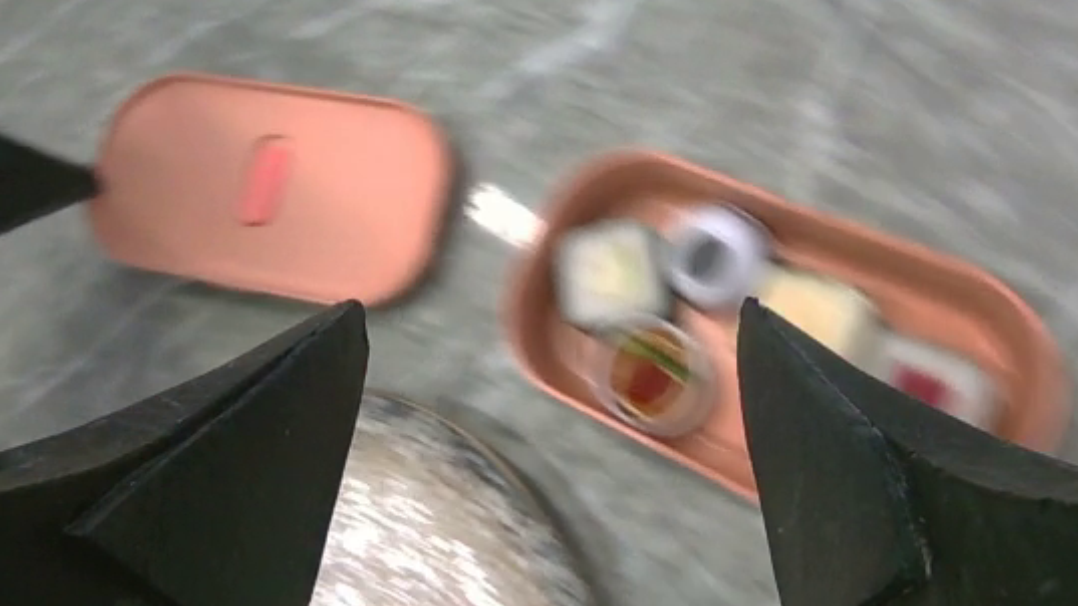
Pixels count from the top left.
(1) Hey, how wide's the food seen at (611,281)? Tell me briefly.
Solution: Maybe 4.2 cm.
(2) Could a parallel gripper set to 20 cm close around the lid seen at (245,185)? True or false?
Solution: true
(3) How far apart, point to point, are the lid seen at (245,185) and the food seen at (611,281)? Tell me briefly.
Solution: I'd say 19.7 cm.
